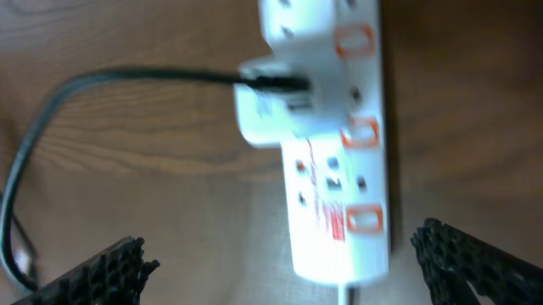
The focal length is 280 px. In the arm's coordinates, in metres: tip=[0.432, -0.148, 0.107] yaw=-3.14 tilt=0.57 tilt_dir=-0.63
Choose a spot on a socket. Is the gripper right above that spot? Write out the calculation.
Socket: pixel (333, 183)
Spot straight below the gripper: (337, 191)
Error right in the image ≈ -0.002 m
Error up in the image ≈ 0.005 m
Image right, in the arm's axes = (cos(yaw), sin(yaw)) = (cos(-3.14), sin(-3.14)) = (-1.000, -0.002)
Image up, in the arm's axes = (-sin(yaw), cos(yaw)) = (0.002, -1.000)
Move = error right × image right + error up × image up = -0.002 × (-1.000, -0.002) + 0.005 × (0.002, -1.000) = (0.002, -0.005) m
Target = tip + move = (0.432, -0.148) + (0.002, -0.005) = (0.434, -0.153) m
Distance to move = √(0.002² + (-0.005)²) = 0.005 m
Lined up (within 0.02 m)? 0.005 < 0.02, so yes
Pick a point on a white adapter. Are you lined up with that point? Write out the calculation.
White adapter: pixel (271, 111)
Spot straight below the gripper: (337, 191)
Error right in the image ≈ -0.032 m
Error up in the image ≈ 0.051 m
Image right, in the arm's axes = (cos(yaw), sin(yaw)) = (cos(-3.14), sin(-3.14)) = (-1.000, -0.002)
Image up, in the arm's axes = (-sin(yaw), cos(yaw)) = (0.002, -1.000)
Move = error right × image right + error up × image up = -0.032 × (-1.000, -0.002) + 0.051 × (0.002, -1.000) = (0.032, -0.051) m
Target = tip + move = (0.432, -0.148) + (0.032, -0.051) = (0.464, -0.199) m
Distance to move = √(0.032² + (-0.051)²) = 0.060 m
Lined up (within 0.02 m)? 0.060 ≥ 0.02, so no
